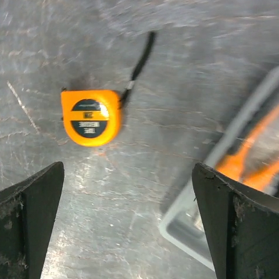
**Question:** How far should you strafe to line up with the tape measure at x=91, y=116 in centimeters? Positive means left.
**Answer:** 3.6

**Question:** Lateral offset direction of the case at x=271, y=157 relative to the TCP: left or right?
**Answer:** right

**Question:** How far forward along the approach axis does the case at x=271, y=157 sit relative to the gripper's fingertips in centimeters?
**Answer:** 3.4

